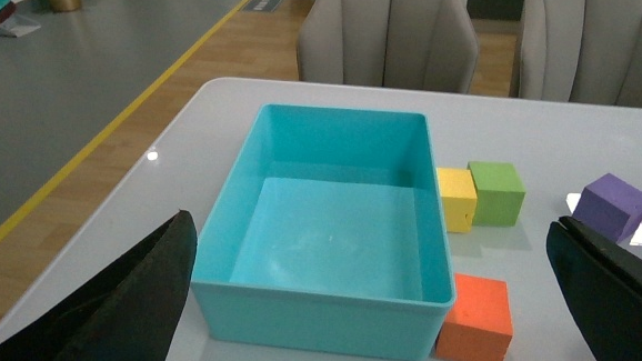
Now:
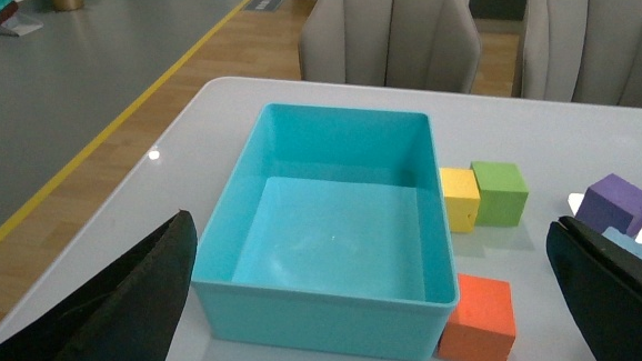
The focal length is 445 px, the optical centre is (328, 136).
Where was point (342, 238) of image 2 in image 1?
[340, 238]
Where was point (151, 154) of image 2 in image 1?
[149, 155]
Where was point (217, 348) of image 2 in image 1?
[214, 348]
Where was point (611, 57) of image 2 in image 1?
[608, 57]
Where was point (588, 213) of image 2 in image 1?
[585, 213]
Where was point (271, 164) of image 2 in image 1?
[269, 165]
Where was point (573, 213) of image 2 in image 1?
[571, 213]
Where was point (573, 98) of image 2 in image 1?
[571, 98]
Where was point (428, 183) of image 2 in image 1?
[425, 184]
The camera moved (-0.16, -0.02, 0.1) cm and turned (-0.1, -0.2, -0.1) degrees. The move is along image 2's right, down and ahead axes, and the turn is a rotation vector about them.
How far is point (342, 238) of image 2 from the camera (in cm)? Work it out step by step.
In image 1: (340, 238)
Lens distortion: small
Corrected for the turn = (340, 238) rotated by (0.1, 0.2, 0.1) degrees = (341, 237)
Shift in x = 341 − 342 = -1 px, too small to triangulate
Estimated depth ≈ 56.8 cm
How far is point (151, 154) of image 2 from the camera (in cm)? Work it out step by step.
In image 1: (149, 155)
Lens distortion: small
Corrected for the turn = (149, 155) rotated by (0.1, 0.2, 0.1) degrees = (151, 154)
Shift in x = 151 − 151 = 0 px, too small to triangulate
Estimated depth ≈ 73.4 cm
